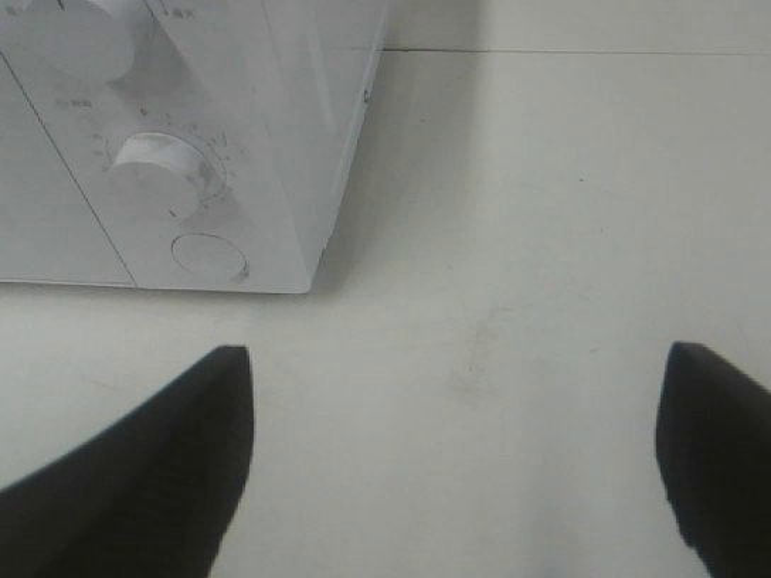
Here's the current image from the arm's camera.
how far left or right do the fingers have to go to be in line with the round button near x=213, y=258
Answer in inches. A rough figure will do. Around 4 inches to the left.
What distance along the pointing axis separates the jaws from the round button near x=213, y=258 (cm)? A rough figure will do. Approx. 22 centimetres.
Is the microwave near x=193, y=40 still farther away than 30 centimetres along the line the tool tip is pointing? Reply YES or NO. NO.
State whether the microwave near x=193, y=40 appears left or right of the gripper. Confirmed: left.
